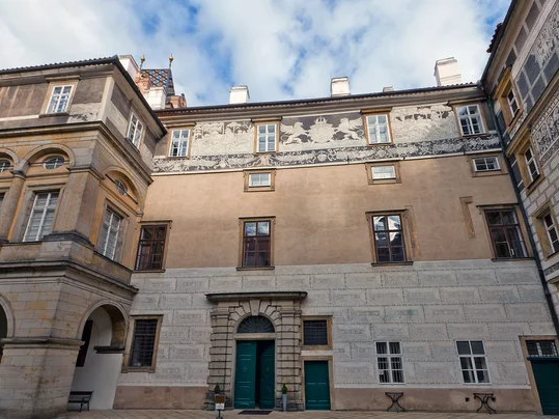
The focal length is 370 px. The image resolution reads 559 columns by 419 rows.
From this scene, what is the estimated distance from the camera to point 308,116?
50.2ft

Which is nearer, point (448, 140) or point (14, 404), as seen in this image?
point (14, 404)

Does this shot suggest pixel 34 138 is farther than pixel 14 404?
Yes

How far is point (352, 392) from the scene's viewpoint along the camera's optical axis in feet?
36.2

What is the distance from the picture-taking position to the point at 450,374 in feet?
35.5

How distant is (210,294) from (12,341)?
5.38m

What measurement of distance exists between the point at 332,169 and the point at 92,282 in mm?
8966

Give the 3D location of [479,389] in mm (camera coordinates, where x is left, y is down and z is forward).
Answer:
(-5798, 5209, 10542)

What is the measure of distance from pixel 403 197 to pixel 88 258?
10536mm

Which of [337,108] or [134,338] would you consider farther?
[337,108]

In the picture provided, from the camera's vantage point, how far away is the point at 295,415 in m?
10.2

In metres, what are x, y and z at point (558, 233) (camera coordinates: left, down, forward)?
(-8.13, 0.71, 10.55)

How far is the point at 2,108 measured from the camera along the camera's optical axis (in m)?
13.1

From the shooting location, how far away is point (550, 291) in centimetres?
1108

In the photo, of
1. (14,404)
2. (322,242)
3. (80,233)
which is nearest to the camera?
(14,404)

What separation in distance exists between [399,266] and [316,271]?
2772 millimetres

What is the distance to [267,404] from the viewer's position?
1129 centimetres

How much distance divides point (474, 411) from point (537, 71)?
10.2 meters

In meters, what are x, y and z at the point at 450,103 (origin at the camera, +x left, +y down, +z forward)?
(-6.81, -4.23, 14.52)

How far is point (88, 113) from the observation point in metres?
12.3

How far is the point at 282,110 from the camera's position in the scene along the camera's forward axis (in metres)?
15.5

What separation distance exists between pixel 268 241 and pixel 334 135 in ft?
16.8

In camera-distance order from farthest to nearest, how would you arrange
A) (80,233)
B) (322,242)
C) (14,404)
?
(322,242)
(80,233)
(14,404)
